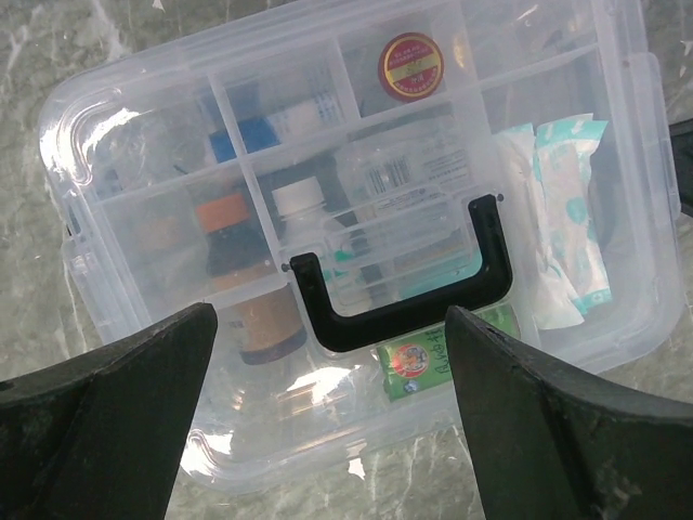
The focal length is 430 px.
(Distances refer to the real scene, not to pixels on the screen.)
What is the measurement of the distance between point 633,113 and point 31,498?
20.9cm

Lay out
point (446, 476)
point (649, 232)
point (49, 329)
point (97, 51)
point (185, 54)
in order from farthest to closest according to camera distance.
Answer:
1. point (446, 476)
2. point (49, 329)
3. point (97, 51)
4. point (649, 232)
5. point (185, 54)

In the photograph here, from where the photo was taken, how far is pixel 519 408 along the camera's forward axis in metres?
0.088

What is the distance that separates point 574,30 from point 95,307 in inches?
7.99

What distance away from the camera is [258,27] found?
0.139 metres

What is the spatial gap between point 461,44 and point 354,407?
0.475 ft

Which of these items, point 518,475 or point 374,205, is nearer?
point 518,475

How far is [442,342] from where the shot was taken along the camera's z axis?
172 millimetres

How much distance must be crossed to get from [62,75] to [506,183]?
0.260 meters

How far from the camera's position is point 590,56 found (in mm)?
157

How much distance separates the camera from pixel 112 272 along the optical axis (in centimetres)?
14.9

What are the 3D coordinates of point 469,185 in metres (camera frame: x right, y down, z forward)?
(0.046, -0.029, 0.158)

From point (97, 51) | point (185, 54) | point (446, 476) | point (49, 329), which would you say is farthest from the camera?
point (446, 476)

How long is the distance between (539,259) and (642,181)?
0.051 metres

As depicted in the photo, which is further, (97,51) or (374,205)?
(97,51)

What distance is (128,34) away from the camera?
250 millimetres

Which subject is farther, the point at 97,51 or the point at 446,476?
the point at 446,476

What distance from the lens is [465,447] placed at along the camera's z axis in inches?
12.92

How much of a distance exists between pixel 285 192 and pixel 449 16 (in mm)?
85

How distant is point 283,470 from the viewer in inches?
6.70

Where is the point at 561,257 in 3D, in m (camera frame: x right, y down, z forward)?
(0.088, -0.002, 0.172)

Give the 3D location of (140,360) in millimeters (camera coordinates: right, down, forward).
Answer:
(-48, 23, 100)

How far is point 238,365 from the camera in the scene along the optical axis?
0.162 metres
